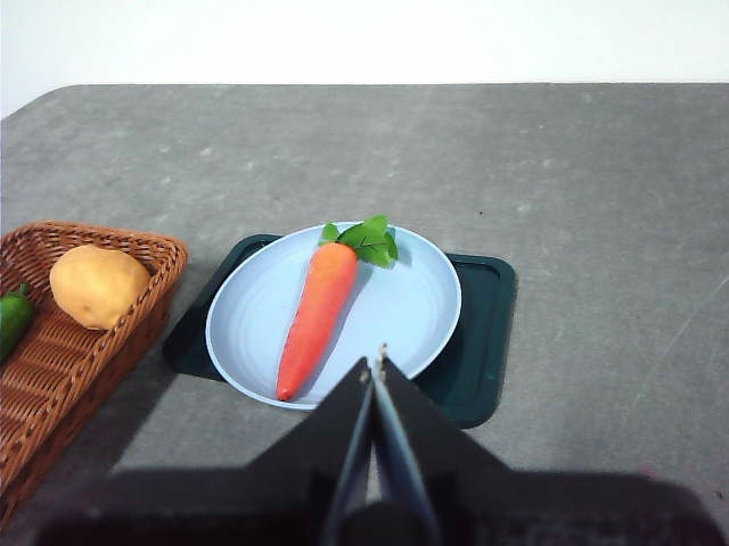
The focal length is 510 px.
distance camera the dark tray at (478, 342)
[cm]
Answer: 38.4
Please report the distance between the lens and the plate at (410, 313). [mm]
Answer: 410
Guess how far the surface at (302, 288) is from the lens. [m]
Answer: 0.442
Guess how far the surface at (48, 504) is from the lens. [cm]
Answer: 33.6
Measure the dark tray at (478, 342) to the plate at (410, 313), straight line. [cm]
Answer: 5.9
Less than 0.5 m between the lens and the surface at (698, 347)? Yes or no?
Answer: Yes.
